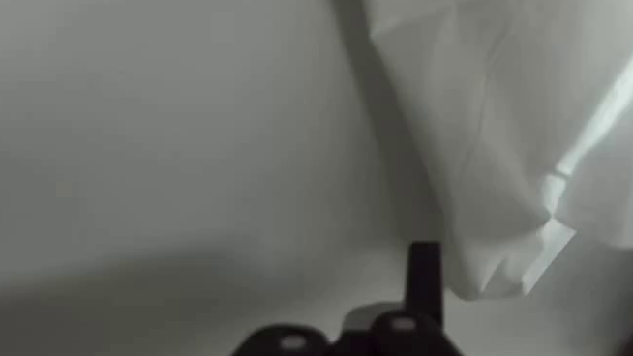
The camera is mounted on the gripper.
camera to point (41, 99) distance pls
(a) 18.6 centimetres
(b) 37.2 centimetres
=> a
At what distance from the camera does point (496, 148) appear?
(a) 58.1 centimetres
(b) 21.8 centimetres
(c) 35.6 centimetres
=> b
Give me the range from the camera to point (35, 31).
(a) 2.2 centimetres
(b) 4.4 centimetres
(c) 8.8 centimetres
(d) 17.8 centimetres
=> d
